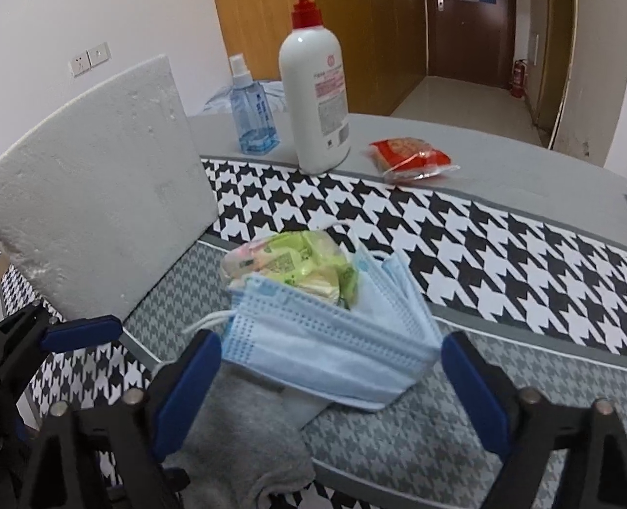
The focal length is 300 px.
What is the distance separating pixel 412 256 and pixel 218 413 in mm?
159

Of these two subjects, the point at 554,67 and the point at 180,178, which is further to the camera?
the point at 554,67

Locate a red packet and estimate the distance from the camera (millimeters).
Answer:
[407, 158], 248 millimeters

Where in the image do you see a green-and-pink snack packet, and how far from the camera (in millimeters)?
[291,268], 180 millimeters

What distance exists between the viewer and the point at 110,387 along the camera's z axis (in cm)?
16.3

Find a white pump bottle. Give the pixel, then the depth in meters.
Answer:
(315, 104), 0.240 meters

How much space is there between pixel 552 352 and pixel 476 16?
363.5cm

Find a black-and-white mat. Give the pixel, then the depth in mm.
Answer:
(500,236), 202 mm

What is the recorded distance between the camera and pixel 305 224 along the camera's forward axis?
24.5cm

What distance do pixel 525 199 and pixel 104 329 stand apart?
1.146 ft

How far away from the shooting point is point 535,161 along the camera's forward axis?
0.265 m

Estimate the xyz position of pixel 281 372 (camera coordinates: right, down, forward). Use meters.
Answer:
(-0.013, 0.048, 0.115)

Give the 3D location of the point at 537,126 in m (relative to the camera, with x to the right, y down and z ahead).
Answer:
(1.859, -1.078, 1.807)

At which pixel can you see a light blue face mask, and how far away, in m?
(330, 343), 0.120 m

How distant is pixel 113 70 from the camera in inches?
33.14

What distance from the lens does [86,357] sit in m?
0.182

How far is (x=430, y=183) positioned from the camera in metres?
0.257

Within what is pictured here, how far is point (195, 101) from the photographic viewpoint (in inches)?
50.21

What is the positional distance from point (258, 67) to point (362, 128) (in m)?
1.297

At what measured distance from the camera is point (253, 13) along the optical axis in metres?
1.071

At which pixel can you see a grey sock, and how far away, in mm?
(237, 450), 116 mm

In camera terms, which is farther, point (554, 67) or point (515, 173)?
point (554, 67)

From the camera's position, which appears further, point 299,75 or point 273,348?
point 299,75
